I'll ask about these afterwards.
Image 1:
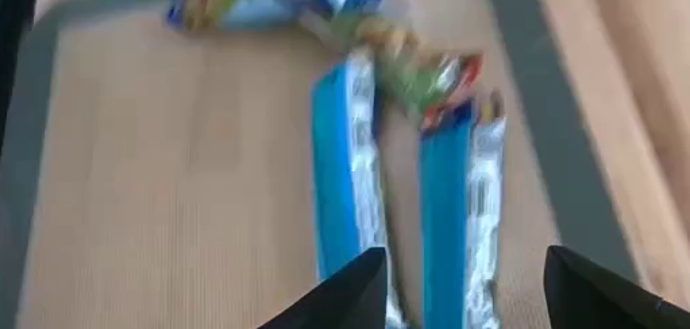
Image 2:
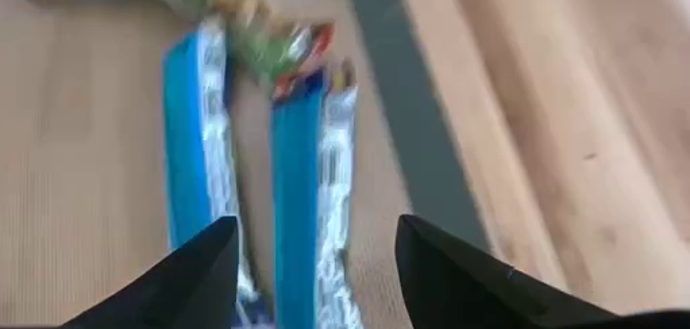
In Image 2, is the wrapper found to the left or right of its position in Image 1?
left
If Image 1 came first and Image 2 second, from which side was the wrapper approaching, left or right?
right
